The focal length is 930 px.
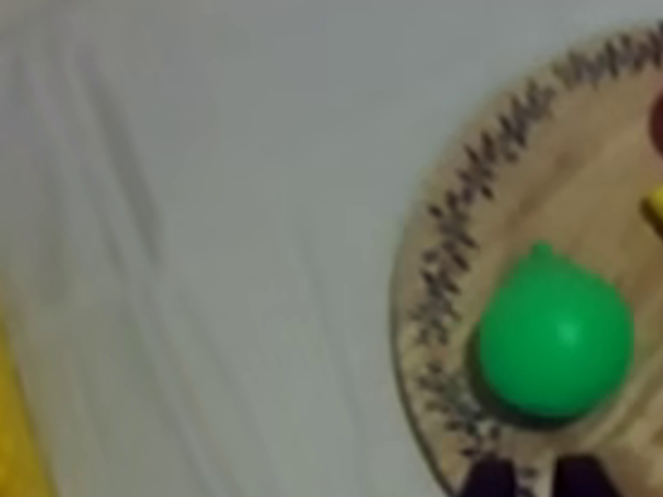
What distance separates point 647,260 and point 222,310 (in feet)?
0.725

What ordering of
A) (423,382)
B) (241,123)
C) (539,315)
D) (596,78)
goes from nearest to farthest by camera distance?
1. (539,315)
2. (423,382)
3. (596,78)
4. (241,123)

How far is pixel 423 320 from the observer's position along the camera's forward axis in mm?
451

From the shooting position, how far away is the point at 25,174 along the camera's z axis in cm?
55.3

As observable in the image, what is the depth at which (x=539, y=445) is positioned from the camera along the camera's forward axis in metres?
0.417

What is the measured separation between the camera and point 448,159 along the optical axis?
0.482 meters

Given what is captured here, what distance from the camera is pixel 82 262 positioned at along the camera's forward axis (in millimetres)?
518

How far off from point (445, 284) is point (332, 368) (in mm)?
70

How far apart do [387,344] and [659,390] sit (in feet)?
0.444

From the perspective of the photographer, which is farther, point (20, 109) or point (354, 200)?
point (20, 109)

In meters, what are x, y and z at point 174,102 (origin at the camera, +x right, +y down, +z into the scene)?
(-0.096, -0.088, 0.550)

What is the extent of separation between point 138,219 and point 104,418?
114 mm

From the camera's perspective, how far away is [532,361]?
385 millimetres

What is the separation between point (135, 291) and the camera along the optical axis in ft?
1.651

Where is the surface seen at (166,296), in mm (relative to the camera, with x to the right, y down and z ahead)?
(-89, 25, 498)

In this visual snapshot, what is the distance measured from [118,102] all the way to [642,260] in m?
0.323

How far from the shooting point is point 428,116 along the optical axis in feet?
1.678

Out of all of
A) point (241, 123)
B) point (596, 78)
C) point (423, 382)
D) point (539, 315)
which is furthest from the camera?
point (241, 123)

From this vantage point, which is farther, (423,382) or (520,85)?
(520,85)

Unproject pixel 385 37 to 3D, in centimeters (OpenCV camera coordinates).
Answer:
(2.9, -12.5, 54.0)

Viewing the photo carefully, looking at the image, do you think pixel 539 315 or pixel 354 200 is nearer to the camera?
pixel 539 315

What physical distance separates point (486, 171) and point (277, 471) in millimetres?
186

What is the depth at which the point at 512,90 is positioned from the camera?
491mm
